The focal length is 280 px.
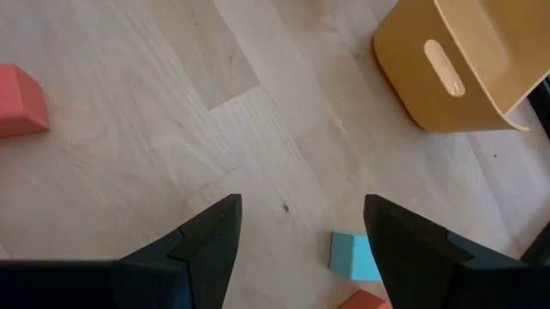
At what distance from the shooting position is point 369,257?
0.194 metres

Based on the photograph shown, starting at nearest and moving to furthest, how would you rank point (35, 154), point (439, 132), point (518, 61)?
point (35, 154)
point (439, 132)
point (518, 61)

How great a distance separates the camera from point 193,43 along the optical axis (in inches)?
8.10

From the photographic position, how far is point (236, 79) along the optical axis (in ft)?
0.698

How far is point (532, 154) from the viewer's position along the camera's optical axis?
318mm

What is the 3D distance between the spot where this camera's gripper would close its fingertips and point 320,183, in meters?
0.118

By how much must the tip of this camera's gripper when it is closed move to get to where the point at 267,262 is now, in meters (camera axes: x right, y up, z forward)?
(-0.017, -0.058, 0.092)

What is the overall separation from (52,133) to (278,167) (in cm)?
14.8

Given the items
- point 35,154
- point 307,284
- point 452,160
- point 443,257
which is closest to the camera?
point 443,257

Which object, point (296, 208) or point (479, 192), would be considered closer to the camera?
point (296, 208)

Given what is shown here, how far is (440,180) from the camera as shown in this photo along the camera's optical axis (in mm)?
266

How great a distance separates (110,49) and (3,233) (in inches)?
4.96

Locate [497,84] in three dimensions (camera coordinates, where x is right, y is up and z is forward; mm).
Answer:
(236, 77, 296)

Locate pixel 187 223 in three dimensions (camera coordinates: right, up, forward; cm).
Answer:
(-2.5, -1.9, 7.9)

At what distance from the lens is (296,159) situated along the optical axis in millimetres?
220

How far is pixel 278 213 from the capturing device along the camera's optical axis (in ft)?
0.685

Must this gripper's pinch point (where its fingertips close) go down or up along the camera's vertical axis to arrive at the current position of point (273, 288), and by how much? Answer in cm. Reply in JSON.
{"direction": "down", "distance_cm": 7.7}

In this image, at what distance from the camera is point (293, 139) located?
22.1 cm

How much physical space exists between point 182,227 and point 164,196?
4.70 inches

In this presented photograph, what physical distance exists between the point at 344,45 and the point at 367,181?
124 millimetres

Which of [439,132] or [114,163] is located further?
[439,132]

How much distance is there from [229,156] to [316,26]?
140 mm

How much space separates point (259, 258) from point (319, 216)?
56 millimetres

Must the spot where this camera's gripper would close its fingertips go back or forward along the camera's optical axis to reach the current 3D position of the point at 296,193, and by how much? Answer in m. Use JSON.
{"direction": "forward", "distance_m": 0.107}

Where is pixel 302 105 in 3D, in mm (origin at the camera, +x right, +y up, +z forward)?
(22, 42, 229)

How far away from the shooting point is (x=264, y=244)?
0.202 meters

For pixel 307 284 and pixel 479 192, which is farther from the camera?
pixel 479 192
